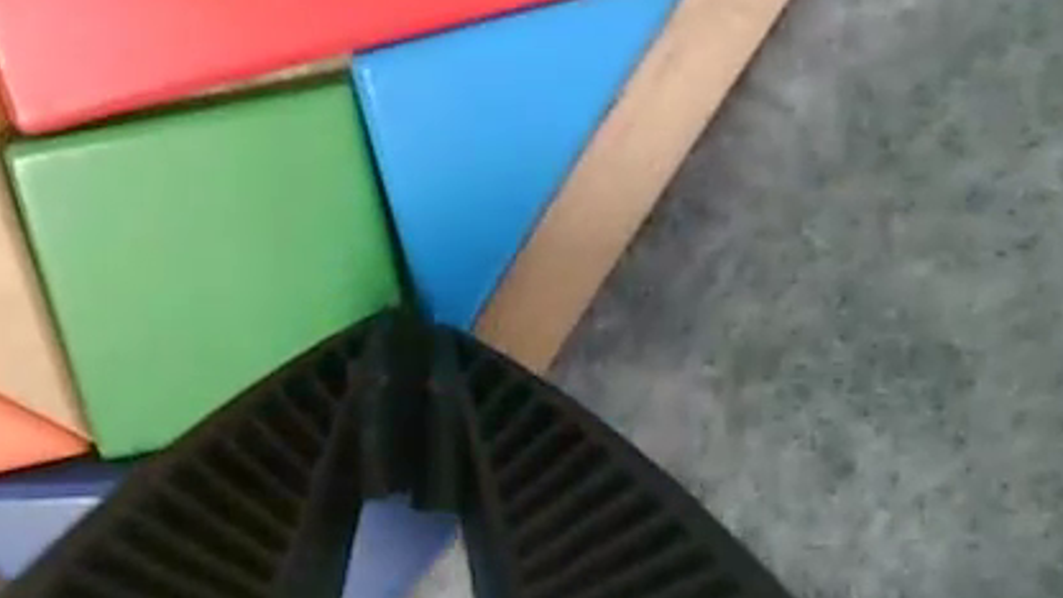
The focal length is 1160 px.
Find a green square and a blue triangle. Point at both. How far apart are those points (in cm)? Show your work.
Green square: at (210, 236), depth ≈ 12.1 cm
Blue triangle: at (484, 113), depth ≈ 11.9 cm
Offset across the image ≈ 3.1 cm
Depth offset = 12.1 - 11.9 = 0.2 cm
Total distance = √(offset across the image² + depth offset²) = √(3.1² + 0.2²) = 3.1 cm
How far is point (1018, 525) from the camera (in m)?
0.14
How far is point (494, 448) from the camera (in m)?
0.11
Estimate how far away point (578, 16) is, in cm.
11.6
